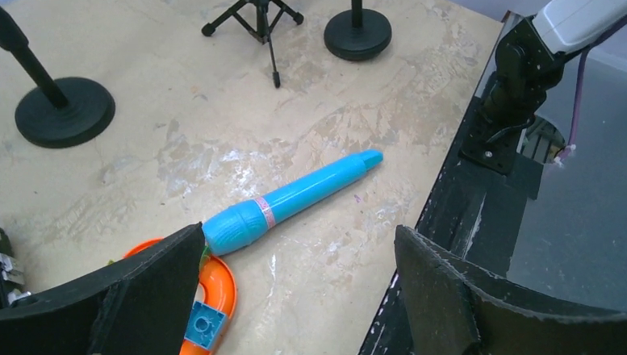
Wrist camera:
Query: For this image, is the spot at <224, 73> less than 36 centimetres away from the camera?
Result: No.
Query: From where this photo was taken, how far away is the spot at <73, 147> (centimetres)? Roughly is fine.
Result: 42 centimetres.
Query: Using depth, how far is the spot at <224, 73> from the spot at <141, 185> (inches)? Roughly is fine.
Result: 8 inches.
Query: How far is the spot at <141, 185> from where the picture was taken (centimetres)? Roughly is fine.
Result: 41 centimetres.
